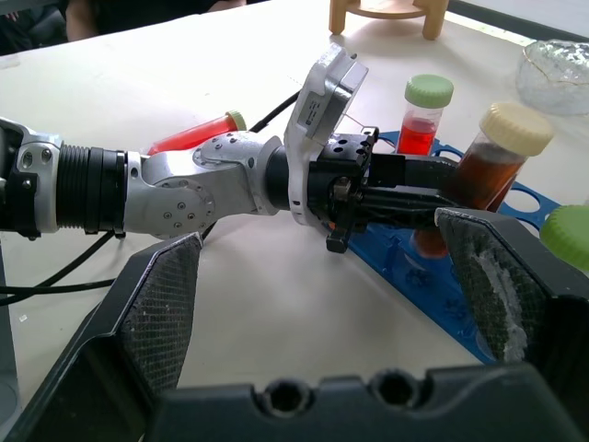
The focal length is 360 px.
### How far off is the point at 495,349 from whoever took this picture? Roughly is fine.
Roughly 7 centimeters.

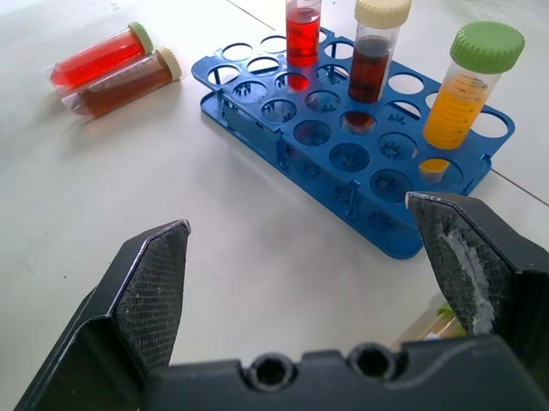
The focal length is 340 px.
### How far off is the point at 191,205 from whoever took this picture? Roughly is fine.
Roughly 28 centimeters.

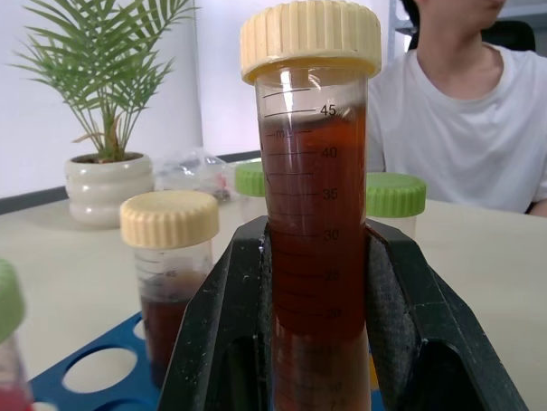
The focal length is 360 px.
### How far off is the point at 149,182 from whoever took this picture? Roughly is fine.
Roughly 46 centimeters.

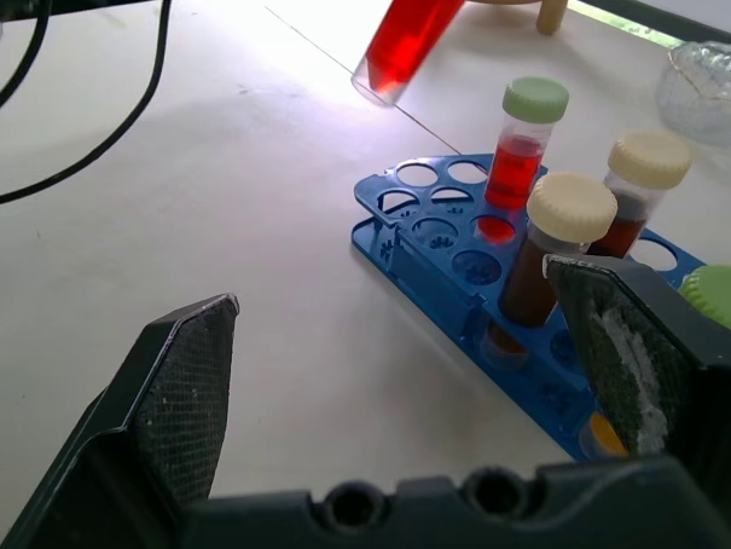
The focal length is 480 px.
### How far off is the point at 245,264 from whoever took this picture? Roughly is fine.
Roughly 32 centimeters.

